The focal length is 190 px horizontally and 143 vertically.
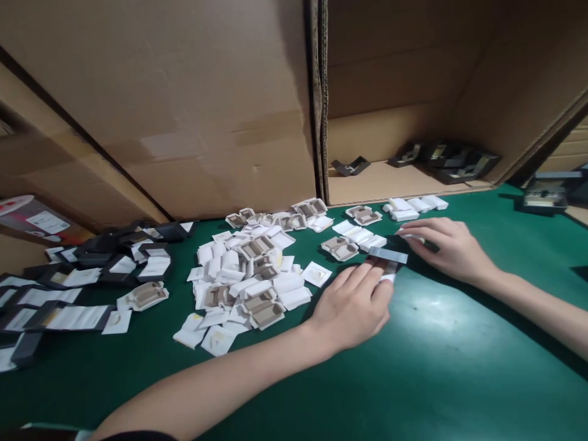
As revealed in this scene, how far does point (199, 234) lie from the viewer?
42.9 centimetres

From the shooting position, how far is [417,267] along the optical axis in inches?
12.47

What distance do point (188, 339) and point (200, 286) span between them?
93 mm

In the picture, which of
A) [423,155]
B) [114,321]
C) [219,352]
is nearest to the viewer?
[219,352]

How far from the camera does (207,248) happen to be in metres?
0.38

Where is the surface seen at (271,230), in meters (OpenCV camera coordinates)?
(-0.047, 0.028, 0.381)

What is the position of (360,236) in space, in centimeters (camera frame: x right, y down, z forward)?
(12.0, 4.0, 36.7)

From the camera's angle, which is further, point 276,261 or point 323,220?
point 323,220

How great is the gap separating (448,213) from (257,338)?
45.9cm

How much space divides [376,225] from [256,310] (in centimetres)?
29.2

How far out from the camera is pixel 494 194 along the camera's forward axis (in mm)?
441

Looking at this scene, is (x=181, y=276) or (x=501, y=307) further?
(x=181, y=276)

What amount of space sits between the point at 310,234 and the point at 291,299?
0.17 meters

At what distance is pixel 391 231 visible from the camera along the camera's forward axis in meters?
0.37

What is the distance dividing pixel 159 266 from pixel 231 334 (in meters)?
0.21

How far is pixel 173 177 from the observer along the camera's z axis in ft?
1.20

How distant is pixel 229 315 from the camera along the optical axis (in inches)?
10.69

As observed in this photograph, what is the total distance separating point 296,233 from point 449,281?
252 mm

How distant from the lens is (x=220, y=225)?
1.467 feet

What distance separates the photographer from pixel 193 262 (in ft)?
1.22

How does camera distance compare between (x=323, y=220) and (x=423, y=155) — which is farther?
(x=423, y=155)

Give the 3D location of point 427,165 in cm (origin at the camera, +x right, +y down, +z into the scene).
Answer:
(33.2, -18.2, 51.8)

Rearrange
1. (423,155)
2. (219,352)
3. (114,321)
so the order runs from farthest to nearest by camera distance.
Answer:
(423,155) → (114,321) → (219,352)
